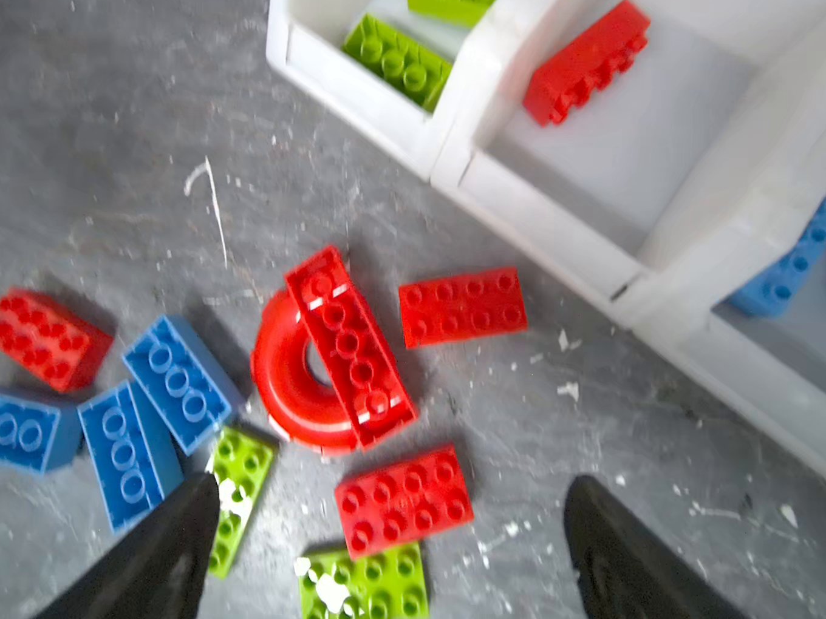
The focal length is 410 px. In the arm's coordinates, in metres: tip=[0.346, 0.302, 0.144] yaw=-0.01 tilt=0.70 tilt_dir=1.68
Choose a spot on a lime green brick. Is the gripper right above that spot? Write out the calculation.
Lime green brick: pixel (371, 589)
Where the gripper would land: (411, 422)
Offset right in the image ~ -0.022 m
Offset up in the image ~ -0.076 m
Image right, in the arm's axes = (cos(yaw), sin(yaw)) = (cos(-0.01), sin(-0.01)) = (1.000, -0.010)
Image up, in the arm's axes = (-sin(yaw), cos(yaw)) = (0.010, 1.000)
Move = offset right * image right + offset up * image up = -0.022 * (1.000, -0.010) + (-0.076) * (0.010, 1.000) = (-0.023, -0.076) m
Target = tip + move = (0.346, 0.302) + (-0.023, -0.076) = (0.323, 0.226) m
Length of the move = sqrt((-0.023)**2 + (-0.076)**2) = 0.079 m
Lined up (within 0.02 m)? 0.079 >= 0.02, so no
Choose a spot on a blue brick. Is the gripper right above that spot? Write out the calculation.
Blue brick: pixel (197, 400)
Where the gripper would land: (411, 422)
Offset right in the image ~ -0.116 m
Offset up in the image ~ 0.009 m
Image right, in the arm's axes = (cos(yaw), sin(yaw)) = (cos(-0.01), sin(-0.01)) = (1.000, -0.010)
Image up, in the arm's axes = (-sin(yaw), cos(yaw)) = (0.010, 1.000)
Move = offset right * image right + offset up * image up = -0.116 * (1.000, -0.010) + 0.009 * (0.010, 1.000) = (-0.116, 0.010) m
Target = tip + move = (0.346, 0.302) + (-0.116, 0.010) = (0.230, 0.312) m
Length of the move = sqrt((-0.116)**2 + 0.010**2) = 0.116 m
Lined up (within 0.02 m)? 0.116 >= 0.02, so no
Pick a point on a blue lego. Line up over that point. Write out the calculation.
Blue lego: pixel (11, 430)
Where the gripper would land: (411, 422)
Offset right in the image ~ -0.228 m
Offset up in the image ~ -0.006 m
Image right, in the arm's axes = (cos(yaw), sin(yaw)) = (cos(-0.01), sin(-0.01)) = (1.000, -0.010)
Image up, in the arm's axes = (-sin(yaw), cos(yaw)) = (0.010, 1.000)
Move = offset right * image right + offset up * image up = -0.228 * (1.000, -0.010) + (-0.006) * (0.010, 1.000) = (-0.228, -0.004) m
Target = tip + move = (0.346, 0.302) + (-0.228, -0.004) = (0.118, 0.298) m
Length of the move = sqrt((-0.228)**2 + (-0.004)**2) = 0.228 m
Lined up before the move (within 0.02 m)? 0.228 >= 0.02, so no
